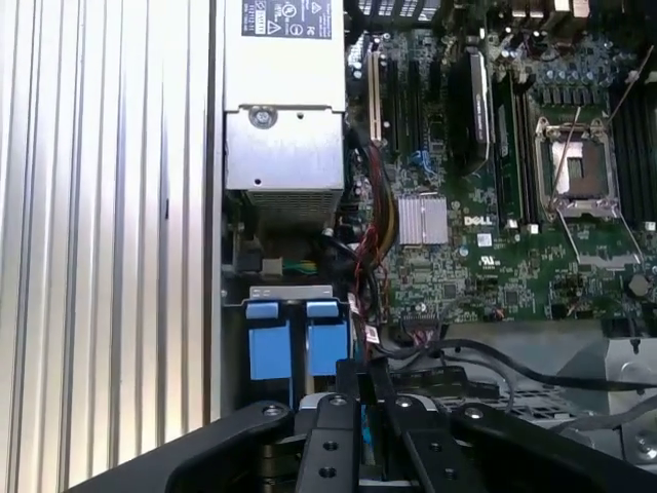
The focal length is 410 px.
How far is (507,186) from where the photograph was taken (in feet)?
1.18

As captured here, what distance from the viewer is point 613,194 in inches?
15.12

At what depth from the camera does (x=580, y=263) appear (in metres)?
0.34

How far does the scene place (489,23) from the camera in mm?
384

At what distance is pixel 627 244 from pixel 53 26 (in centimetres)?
57.5

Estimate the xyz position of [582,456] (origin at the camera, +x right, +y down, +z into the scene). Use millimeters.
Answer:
(50, 40, 79)

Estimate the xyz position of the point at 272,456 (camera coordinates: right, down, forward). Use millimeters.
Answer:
(-13, 48, 94)

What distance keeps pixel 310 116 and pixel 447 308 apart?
8.53 inches

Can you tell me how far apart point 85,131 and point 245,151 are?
23.7 centimetres

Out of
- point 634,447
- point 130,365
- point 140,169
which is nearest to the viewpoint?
point 634,447

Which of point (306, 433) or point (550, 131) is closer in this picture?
point (306, 433)

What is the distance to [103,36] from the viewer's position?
14.85 inches

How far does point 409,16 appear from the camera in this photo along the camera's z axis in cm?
37.3

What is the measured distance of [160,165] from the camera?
14.45 inches

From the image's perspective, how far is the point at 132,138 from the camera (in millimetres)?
367

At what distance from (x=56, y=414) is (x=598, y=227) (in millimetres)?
506

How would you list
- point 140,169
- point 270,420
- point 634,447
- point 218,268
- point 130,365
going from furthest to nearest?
point 140,169
point 130,365
point 634,447
point 218,268
point 270,420

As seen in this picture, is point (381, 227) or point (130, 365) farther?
point (130, 365)

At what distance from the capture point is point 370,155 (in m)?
0.30

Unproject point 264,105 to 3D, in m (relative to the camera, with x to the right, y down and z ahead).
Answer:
(-0.034, -0.077, 0.214)

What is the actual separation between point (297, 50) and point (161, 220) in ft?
0.69

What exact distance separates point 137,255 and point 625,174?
459mm

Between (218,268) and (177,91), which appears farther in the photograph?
(177,91)
